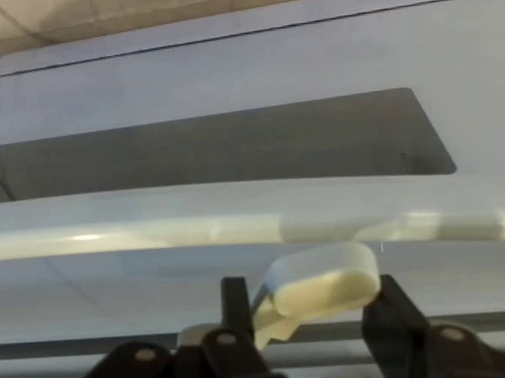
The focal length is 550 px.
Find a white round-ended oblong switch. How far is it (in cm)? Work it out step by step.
Pixel: (324, 279)
Opposite edges: (295, 254), (322, 317)
Size in pixels = sqrt((322 - 295)^2 + (317 - 254)^2) = 69 px
Real size ≈ 2.1 cm
Distance from the camera = focal length * real size / size in pixels = 550 * 2.1 / 69 = 16.7 cm
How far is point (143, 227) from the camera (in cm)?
21.1
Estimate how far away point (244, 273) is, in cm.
25.6
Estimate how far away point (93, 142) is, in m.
0.446
